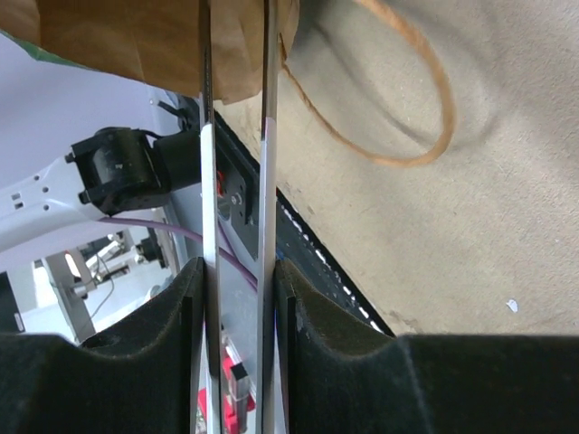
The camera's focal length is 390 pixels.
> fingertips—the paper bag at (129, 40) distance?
14 cm
